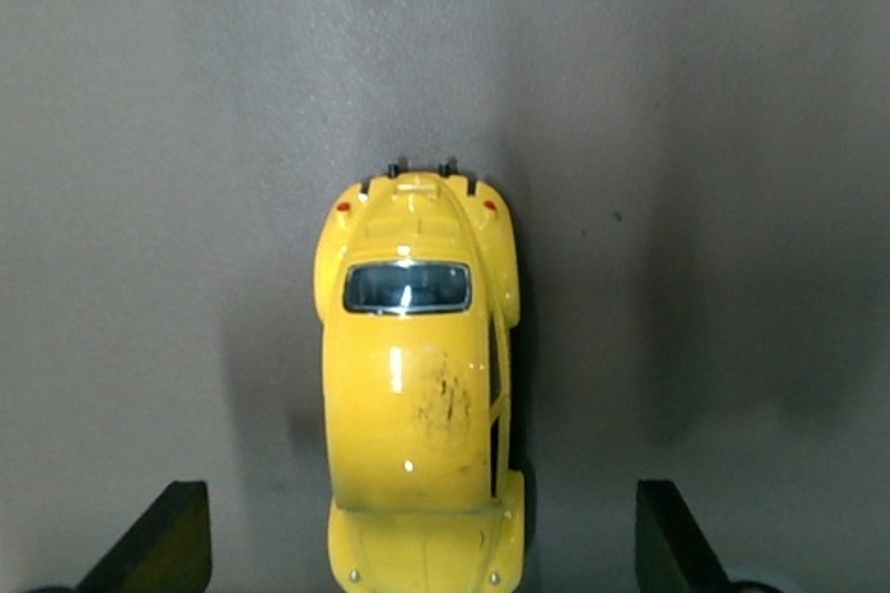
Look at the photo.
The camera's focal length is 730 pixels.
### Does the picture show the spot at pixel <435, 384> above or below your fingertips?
above

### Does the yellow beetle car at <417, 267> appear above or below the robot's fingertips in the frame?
above

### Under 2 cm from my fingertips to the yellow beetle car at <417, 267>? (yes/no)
no

